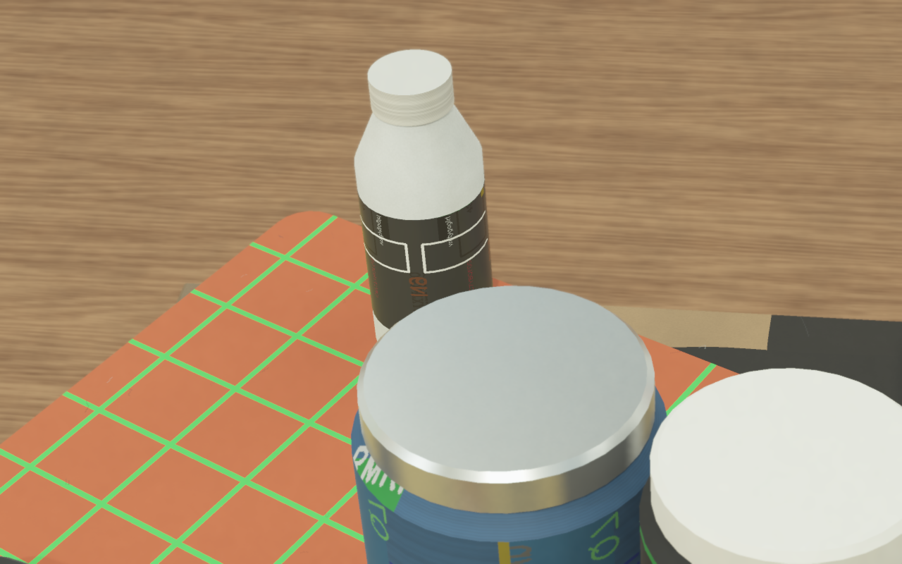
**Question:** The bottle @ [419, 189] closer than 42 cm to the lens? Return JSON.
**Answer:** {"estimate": false}

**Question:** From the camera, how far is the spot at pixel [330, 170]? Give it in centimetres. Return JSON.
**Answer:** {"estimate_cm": 225.9}

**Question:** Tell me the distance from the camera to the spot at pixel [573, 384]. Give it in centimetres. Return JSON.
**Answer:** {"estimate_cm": 56.1}

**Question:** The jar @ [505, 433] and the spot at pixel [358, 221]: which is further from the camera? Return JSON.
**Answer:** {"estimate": "spot at pixel [358, 221]"}

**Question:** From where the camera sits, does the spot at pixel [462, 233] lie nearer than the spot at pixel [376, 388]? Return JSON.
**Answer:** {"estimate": false}

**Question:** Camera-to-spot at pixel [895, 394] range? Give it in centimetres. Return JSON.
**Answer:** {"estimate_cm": 75.8}

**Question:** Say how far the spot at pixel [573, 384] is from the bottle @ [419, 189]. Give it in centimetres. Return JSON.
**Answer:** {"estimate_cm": 19.2}

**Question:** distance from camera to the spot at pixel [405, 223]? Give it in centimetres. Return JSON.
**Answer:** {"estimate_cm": 74.7}

